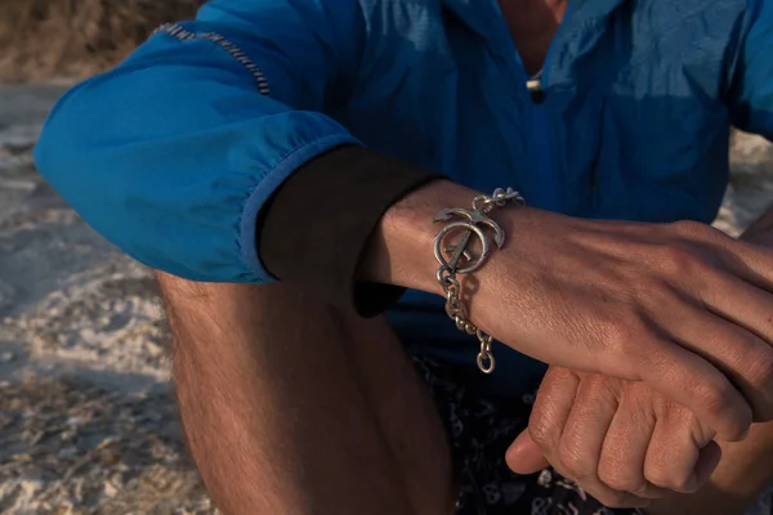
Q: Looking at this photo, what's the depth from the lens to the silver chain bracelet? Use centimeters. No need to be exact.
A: 84 cm.
